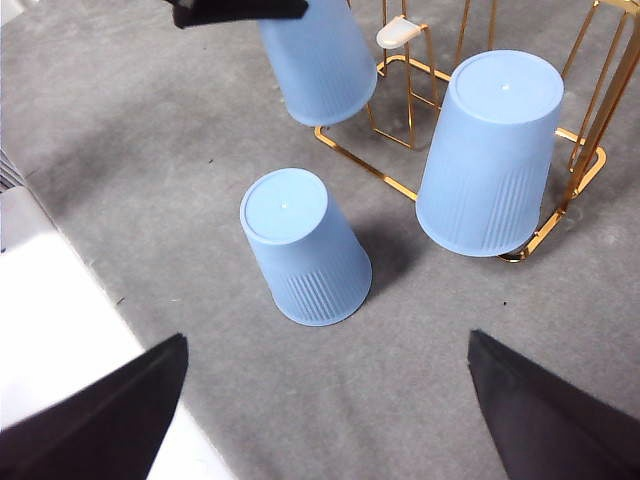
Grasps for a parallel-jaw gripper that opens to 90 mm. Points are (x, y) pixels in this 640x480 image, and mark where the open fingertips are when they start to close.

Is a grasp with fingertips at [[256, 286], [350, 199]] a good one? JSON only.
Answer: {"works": true}

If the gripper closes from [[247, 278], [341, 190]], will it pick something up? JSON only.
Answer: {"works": true}

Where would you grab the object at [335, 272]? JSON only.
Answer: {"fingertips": [[244, 268], [357, 212]]}

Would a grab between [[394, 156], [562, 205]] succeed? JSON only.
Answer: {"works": false, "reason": "slips"}

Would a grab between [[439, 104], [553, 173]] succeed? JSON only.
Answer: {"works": true}

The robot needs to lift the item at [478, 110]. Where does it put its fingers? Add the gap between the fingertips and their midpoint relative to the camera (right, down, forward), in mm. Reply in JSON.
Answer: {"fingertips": [[438, 98], [561, 177]], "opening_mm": 80, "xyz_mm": [86, -54, 235]}

